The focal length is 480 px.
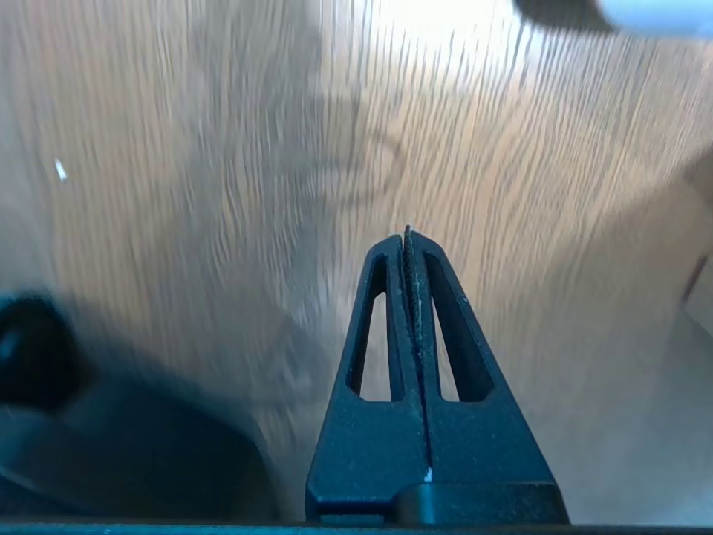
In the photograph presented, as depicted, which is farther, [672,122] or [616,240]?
[616,240]

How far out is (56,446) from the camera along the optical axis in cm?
31.1

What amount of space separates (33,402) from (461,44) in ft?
1.56

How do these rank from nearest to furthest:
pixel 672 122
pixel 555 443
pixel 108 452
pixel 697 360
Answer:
1. pixel 108 452
2. pixel 672 122
3. pixel 697 360
4. pixel 555 443

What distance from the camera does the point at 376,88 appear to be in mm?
374

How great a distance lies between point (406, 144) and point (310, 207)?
0.326 ft

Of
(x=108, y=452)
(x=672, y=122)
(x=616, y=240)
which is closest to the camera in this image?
(x=108, y=452)

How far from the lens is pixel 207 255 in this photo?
44.8 centimetres

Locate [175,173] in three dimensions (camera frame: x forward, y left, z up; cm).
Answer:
(41.1, 15.5, 8.1)

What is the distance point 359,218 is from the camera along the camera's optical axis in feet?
1.40

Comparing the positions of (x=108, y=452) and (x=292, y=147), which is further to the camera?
(x=292, y=147)

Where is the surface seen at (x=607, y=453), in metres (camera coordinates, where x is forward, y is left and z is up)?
(0.554, -0.297, -0.220)

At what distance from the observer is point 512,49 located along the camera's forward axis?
35.9 centimetres

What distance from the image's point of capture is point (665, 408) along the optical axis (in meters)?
0.52

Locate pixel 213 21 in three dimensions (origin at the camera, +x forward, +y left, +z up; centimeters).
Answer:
(35.6, 10.7, 18.4)

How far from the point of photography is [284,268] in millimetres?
451

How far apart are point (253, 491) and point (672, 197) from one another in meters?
0.47

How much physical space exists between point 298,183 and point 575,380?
35.7 centimetres

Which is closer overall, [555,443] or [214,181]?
[214,181]

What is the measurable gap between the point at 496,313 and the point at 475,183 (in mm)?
138

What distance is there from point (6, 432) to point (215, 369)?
8.64 inches

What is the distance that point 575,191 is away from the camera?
0.41m

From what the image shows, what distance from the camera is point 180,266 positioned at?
1.488ft
